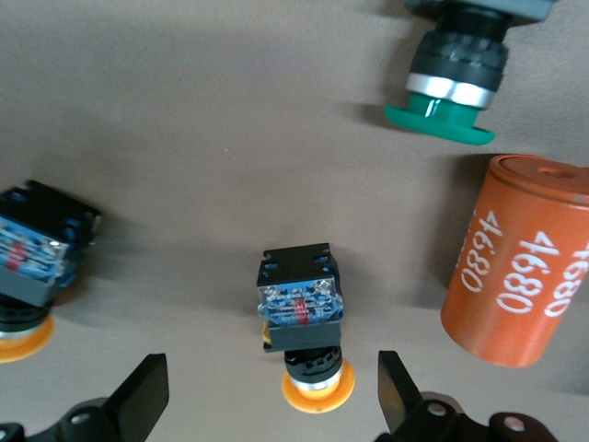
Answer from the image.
| the yellow button seen at (x=304, y=328) side-to-side offset from the gripper axis | right 13 mm |
| Hand cam up/down from the gripper's centerline for the yellow button seen at (x=304, y=328) | up |
